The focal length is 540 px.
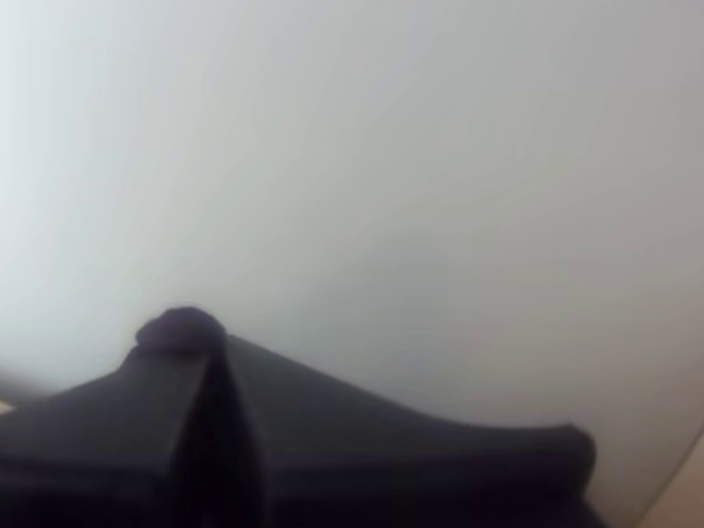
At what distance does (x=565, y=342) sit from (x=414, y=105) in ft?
1.097

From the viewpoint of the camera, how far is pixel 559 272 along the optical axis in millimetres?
572

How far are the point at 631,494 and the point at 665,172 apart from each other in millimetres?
516

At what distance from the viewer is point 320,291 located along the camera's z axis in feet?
1.929

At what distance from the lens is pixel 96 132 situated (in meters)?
0.521

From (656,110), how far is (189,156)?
1.657ft

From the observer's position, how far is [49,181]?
1.805ft

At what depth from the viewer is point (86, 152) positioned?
20.94 inches

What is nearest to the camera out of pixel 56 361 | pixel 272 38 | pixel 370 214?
pixel 272 38

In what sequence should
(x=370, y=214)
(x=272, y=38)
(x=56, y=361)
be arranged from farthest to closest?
1. (x=56, y=361)
2. (x=370, y=214)
3. (x=272, y=38)

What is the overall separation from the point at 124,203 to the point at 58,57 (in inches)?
7.21

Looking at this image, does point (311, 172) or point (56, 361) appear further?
point (56, 361)

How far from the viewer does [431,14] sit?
0.463 meters

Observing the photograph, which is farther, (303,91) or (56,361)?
(56,361)

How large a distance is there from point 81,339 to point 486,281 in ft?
1.683

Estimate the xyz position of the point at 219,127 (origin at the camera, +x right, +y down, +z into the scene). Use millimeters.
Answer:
(-131, -137, 513)

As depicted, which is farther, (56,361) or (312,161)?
(56,361)

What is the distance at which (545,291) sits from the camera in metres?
0.581

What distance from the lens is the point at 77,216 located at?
566mm

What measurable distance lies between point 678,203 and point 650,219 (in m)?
0.042

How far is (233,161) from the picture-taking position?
0.529 meters

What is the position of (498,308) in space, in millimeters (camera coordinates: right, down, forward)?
(167, 52, 591)

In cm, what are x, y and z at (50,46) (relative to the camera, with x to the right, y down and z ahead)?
(-31.9, -23.7, 47.9)
